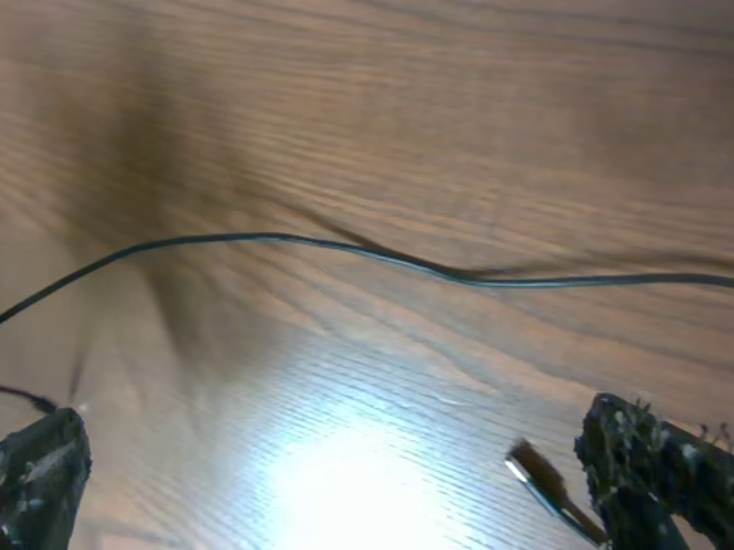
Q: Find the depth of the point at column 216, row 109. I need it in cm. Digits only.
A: 34.6
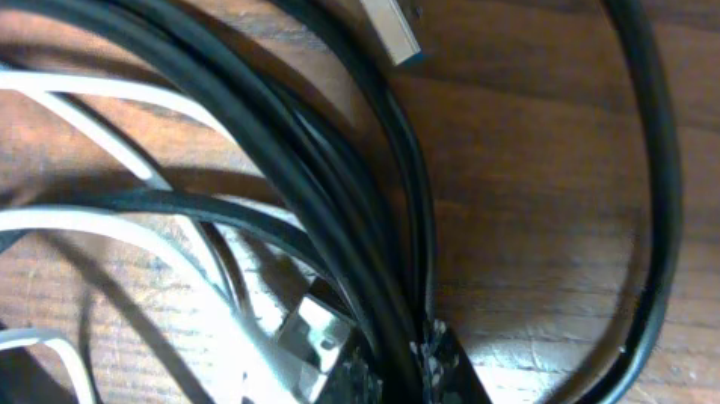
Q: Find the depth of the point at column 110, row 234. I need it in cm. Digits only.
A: 10.0
